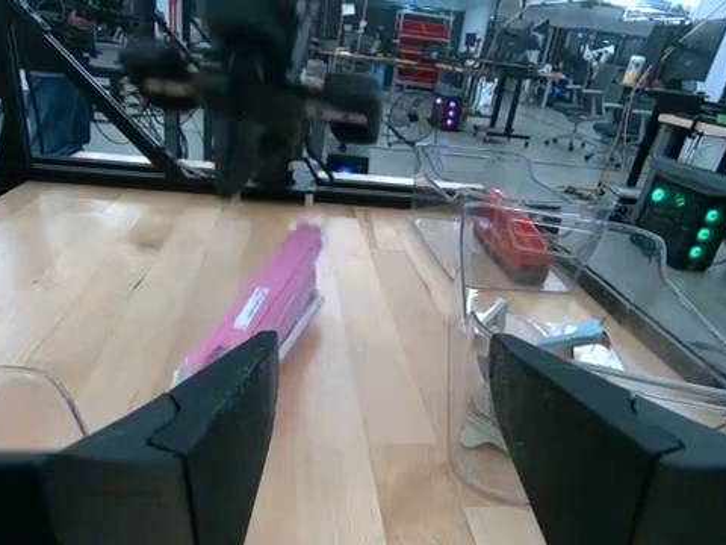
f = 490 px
I want to know how far the point at column 419, row 318 is from the camera. 18.2 inches
What depth does the camera see the point at column 17, row 277 at? 17.0 inches
Give me the direct distance from the point at column 707, row 37 to the point at column 569, row 117. 45.8 inches
